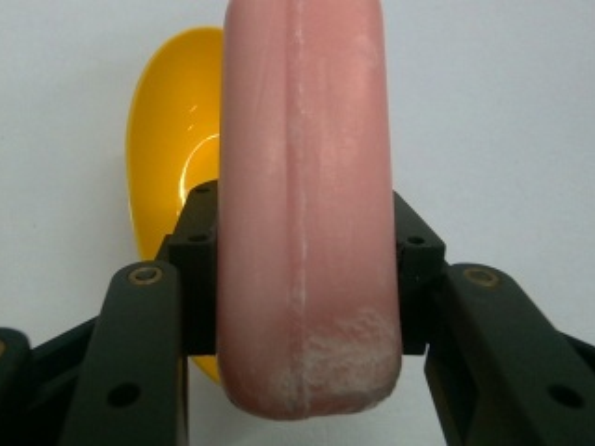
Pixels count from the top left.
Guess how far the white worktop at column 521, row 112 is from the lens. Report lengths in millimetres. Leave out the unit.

219

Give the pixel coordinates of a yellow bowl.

column 173, row 140

